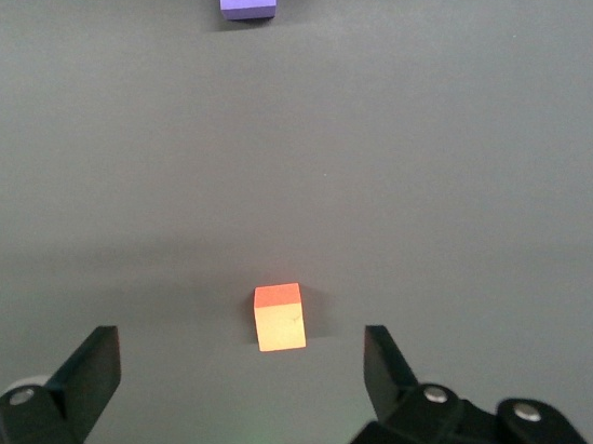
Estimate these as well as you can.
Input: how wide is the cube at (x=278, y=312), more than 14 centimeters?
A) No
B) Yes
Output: A
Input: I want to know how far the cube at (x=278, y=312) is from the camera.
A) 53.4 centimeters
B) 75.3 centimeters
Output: A
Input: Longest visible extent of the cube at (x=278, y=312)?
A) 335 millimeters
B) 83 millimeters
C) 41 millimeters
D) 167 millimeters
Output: B
